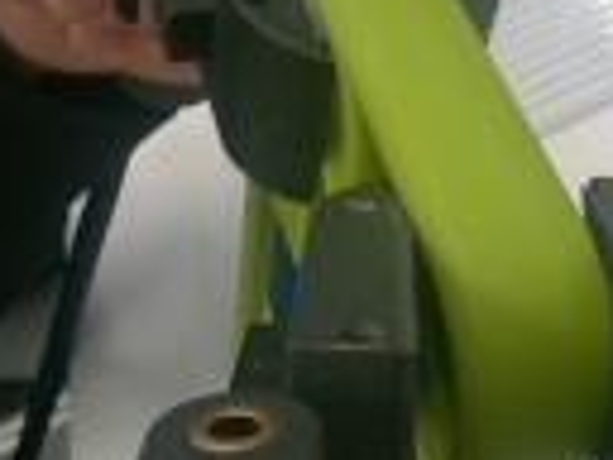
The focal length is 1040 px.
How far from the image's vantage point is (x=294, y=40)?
11.0cm

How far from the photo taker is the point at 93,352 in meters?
0.391

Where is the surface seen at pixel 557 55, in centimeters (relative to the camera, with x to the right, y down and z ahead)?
(9.5, -6.6, 38.8)

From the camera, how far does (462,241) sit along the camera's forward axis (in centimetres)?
8.2

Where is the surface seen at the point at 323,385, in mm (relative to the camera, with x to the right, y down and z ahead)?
(1, 11, 71)

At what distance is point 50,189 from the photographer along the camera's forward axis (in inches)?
11.90

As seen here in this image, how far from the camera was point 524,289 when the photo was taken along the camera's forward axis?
80mm

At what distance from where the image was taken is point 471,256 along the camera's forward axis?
0.081m

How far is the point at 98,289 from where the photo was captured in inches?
16.48

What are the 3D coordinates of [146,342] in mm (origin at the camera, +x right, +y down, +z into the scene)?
(-56, 41, 381)

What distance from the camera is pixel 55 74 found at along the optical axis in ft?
0.905

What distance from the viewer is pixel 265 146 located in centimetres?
12.1
